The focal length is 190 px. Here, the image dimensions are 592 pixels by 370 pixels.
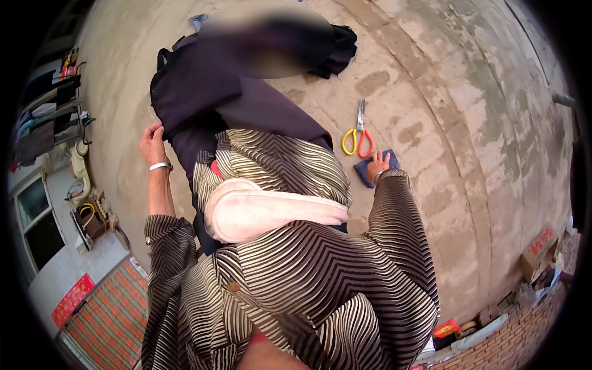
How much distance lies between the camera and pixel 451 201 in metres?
0.68

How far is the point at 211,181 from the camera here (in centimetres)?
31.5

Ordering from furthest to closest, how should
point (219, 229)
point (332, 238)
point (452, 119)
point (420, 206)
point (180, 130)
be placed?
1. point (420, 206)
2. point (452, 119)
3. point (180, 130)
4. point (219, 229)
5. point (332, 238)

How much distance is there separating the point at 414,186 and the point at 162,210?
2.872 feet

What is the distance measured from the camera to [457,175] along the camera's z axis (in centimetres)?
60.6

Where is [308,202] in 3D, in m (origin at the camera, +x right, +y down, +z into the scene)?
(0.016, 0.024, 0.283)

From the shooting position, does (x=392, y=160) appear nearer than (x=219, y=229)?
No

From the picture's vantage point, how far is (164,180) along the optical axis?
1.062 feet

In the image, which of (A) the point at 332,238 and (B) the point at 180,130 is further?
(B) the point at 180,130

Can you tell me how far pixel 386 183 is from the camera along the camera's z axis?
39.2cm

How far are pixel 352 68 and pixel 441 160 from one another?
513 mm

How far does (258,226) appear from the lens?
256mm

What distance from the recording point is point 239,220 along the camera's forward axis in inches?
10.16

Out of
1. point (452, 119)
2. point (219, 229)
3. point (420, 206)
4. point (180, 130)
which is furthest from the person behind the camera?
point (420, 206)

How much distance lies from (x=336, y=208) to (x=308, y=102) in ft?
1.66

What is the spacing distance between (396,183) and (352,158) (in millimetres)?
364

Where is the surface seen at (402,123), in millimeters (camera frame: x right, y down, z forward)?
(407, -242, 623)

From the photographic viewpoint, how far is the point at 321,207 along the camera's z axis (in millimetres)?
288

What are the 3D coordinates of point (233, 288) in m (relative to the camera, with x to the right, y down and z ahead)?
(-0.065, 0.105, 0.165)

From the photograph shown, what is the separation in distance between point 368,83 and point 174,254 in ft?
2.55

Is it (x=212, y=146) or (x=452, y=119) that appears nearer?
(x=212, y=146)

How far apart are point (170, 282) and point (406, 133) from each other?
2.741 feet

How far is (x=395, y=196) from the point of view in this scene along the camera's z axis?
1.039 feet
